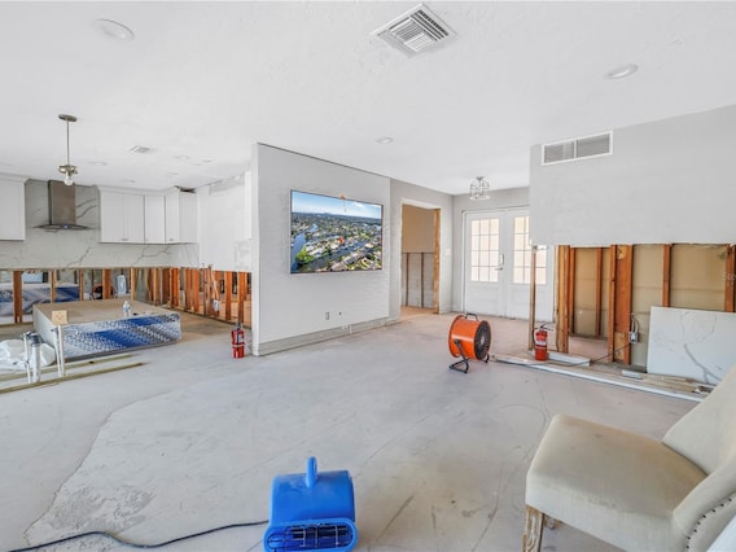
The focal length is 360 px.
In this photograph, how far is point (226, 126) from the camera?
3979 millimetres

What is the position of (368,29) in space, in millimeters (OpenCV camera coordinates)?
(-1, -1573, 2293)

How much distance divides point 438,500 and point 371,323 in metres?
4.51

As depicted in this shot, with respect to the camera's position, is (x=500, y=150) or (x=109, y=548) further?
(x=500, y=150)

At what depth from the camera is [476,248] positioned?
8.00 metres

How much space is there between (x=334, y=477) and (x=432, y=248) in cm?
742

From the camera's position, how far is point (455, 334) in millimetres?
4234

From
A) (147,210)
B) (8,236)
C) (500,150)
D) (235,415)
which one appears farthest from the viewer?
(147,210)

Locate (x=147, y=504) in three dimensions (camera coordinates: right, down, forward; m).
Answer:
(-1.20, 1.23, 1.89)

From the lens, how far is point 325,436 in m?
2.66

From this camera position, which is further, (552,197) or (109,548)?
(552,197)

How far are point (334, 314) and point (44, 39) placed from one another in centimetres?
440

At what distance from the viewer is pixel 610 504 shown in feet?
4.54

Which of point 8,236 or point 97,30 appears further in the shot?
point 8,236

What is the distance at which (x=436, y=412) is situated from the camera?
3.08m

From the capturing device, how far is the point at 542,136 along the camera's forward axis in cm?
438

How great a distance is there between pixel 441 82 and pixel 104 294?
26.0ft

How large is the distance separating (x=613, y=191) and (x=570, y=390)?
7.61ft

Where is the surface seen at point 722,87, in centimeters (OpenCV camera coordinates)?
(298, -159, 317)

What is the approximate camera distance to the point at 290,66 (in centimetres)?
274

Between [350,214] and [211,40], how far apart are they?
3.47 meters

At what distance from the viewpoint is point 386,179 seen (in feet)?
21.6

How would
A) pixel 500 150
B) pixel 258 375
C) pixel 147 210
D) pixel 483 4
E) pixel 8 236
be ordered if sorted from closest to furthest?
pixel 483 4
pixel 258 375
pixel 500 150
pixel 8 236
pixel 147 210
